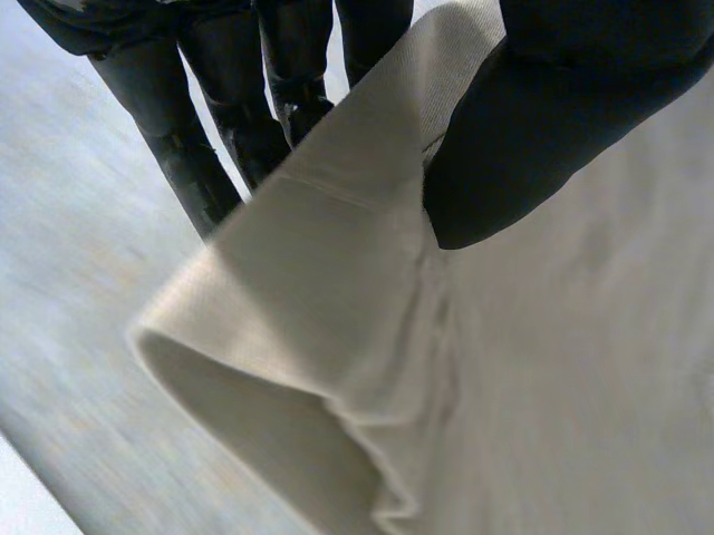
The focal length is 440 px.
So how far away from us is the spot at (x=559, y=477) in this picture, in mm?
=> About 548 millimeters
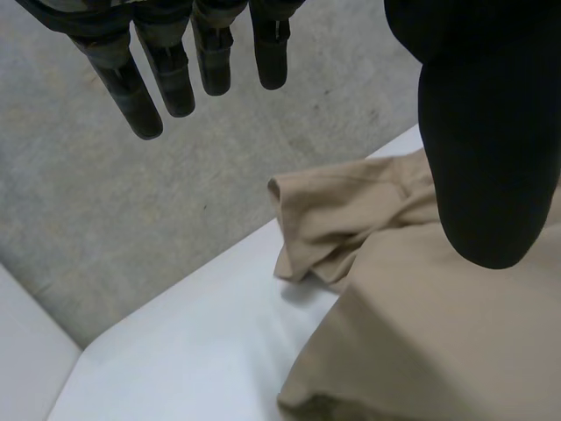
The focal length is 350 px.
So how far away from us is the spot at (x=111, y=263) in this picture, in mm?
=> About 670 millimeters
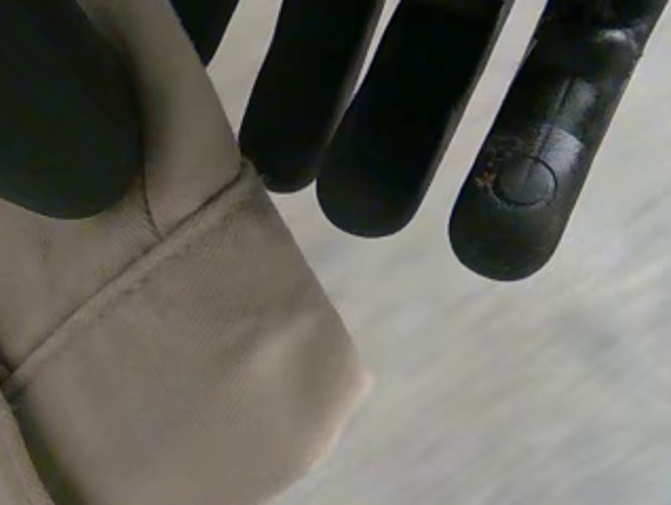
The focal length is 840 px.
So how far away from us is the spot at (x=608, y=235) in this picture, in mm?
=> About 574 millimeters
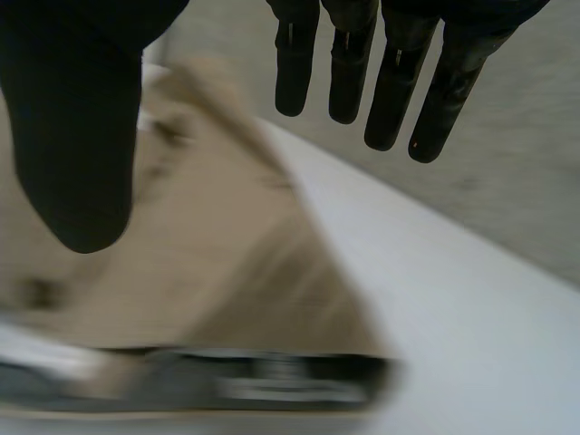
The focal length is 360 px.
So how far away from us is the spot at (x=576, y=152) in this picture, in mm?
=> About 521 millimeters
